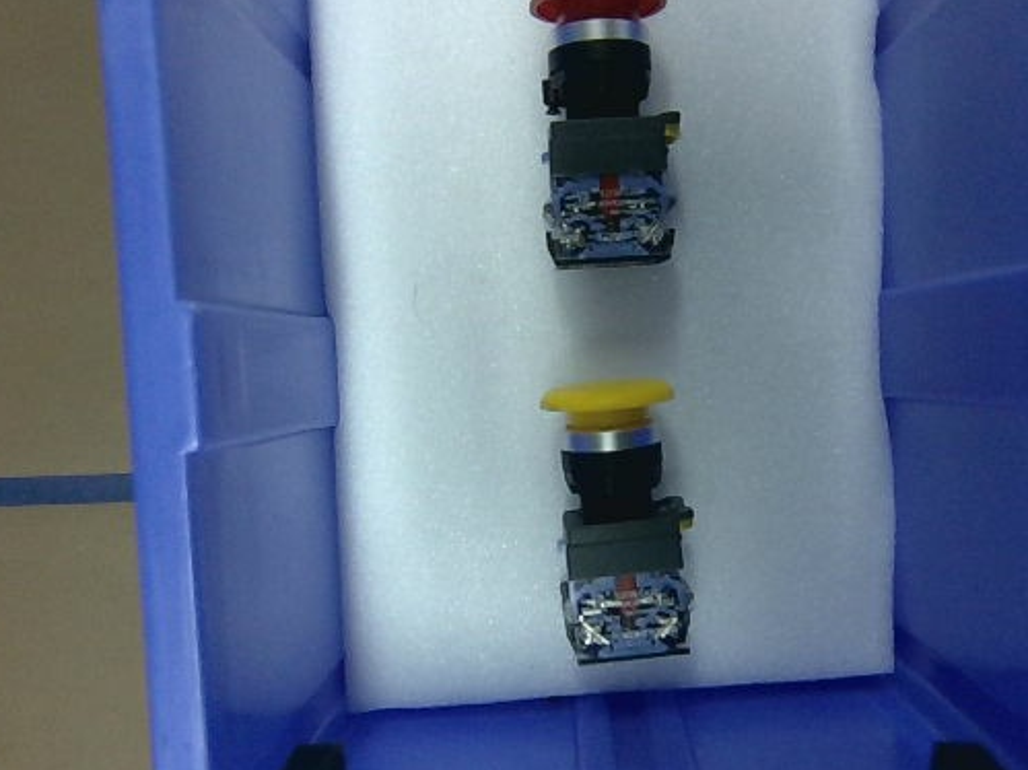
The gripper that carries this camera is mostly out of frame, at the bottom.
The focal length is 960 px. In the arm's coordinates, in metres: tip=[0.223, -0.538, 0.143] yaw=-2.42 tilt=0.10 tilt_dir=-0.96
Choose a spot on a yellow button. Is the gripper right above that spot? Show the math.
Yellow button: at (614, 519)
Spot straight below the gripper: (615, 619)
Offset right in the image ≈ 0.001 m
Offset up in the image ≈ 0.028 m
Image right, in the arm's axes = (cos(yaw), sin(yaw)) = (cos(-2.42), sin(-2.42)) = (-0.751, -0.661)
Image up, in the arm's axes = (-sin(yaw), cos(yaw)) = (0.661, -0.751)
Move = offset right × image right + offset up × image up = 0.001 × (-0.751, -0.661) + 0.028 × (0.661, -0.751) = (0.018, -0.022) m
New position = tip + move = (0.223, -0.538) + (0.018, -0.022) = (0.241, -0.560) m
Distance to move = √(0.018² + (-0.022)²) = 0.028 m
Lined up (within 0.02 m)? 0.028 ≥ 0.02, so no
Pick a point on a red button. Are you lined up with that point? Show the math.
Red button: at (606, 118)
Spot straight below the gripper: (615, 619)
Offset right in the image ≈ 0.001 m
Offset up in the image ≈ 0.139 m
Image right, in the arm's axes = (cos(yaw), sin(yaw)) = (cos(-2.42), sin(-2.42)) = (-0.751, -0.661)
Image up, in the arm's axes = (-sin(yaw), cos(yaw)) = (0.661, -0.751)
Move = offset right × image right + offset up × image up = 0.001 × (-0.751, -0.661) + 0.139 × (0.661, -0.751) = (0.091, -0.105) m
New position = tip + move = (0.223, -0.538) + (0.091, -0.105) = (0.314, -0.643) m
Distance to move = √(0.091² + (-0.105)²) = 0.139 m
Lined up (within 0.02 m)? 0.139 ≥ 0.02, so no
